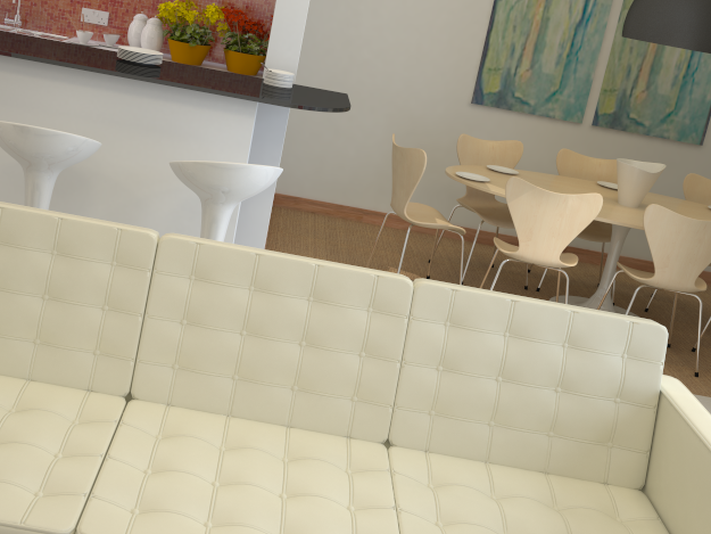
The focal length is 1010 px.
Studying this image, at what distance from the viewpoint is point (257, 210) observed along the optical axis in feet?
16.6

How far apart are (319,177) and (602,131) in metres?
2.11

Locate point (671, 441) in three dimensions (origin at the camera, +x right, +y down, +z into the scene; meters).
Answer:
(0.90, 0.50, 3.01)

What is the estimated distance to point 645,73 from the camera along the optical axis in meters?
7.42

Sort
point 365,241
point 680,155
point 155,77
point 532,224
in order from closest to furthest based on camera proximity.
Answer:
point 155,77, point 532,224, point 365,241, point 680,155

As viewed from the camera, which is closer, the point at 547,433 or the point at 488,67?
the point at 547,433

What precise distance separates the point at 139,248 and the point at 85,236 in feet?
0.54

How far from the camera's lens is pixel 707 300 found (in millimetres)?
7463

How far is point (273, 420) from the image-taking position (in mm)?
3028

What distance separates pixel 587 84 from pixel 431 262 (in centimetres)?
201

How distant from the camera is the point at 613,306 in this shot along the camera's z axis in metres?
6.51

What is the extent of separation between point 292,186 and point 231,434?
477cm

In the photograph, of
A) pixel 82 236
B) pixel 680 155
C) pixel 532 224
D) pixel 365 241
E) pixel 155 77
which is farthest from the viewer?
pixel 680 155

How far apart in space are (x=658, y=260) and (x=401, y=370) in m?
2.93

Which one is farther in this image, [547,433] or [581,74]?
[581,74]

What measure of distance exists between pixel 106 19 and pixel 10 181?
10.3ft

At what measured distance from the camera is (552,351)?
311 cm

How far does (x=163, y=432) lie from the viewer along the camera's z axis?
2875 mm

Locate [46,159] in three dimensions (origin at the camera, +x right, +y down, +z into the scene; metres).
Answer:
(-1.20, -0.41, 3.81)

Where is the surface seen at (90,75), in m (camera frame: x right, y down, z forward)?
(-1.14, -0.82, 4.21)

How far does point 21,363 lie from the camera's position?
2954 millimetres

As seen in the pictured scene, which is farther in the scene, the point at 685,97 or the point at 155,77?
the point at 685,97

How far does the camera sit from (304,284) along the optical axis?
303 centimetres
